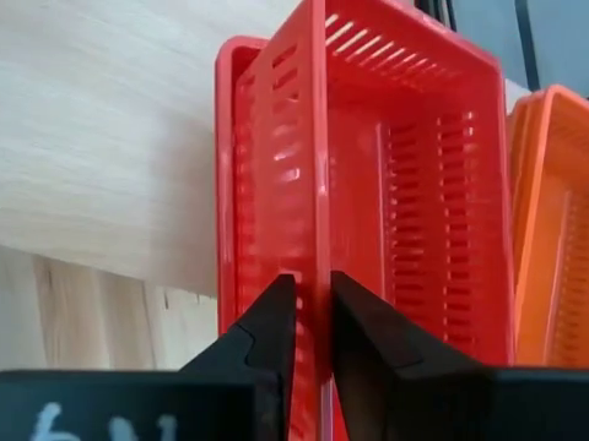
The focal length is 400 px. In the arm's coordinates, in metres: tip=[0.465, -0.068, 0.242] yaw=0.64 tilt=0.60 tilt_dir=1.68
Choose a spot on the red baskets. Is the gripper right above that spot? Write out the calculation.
Red baskets: pixel (366, 184)
Where the gripper would land: (221, 286)
Offset right in the image: about 0.066 m
Offset up in the image: about 0.052 m
Image right, in the arm's axes = (cos(yaw), sin(yaw)) = (cos(0.64), sin(0.64)) = (0.802, 0.597)
Image up, in the arm's axes = (-sin(yaw), cos(yaw)) = (-0.597, 0.802)
Move = offset right * image right + offset up * image up = 0.066 * (0.802, 0.597) + 0.052 * (-0.597, 0.802) = (0.022, 0.081) m
Goal = tip + move = (0.465, -0.068) + (0.022, 0.081) = (0.487, 0.013) m
Length of the move = sqrt(0.022^2 + 0.081^2) = 0.084 m
Lined up (within 0.02 m)? 0.084 >= 0.02, so no
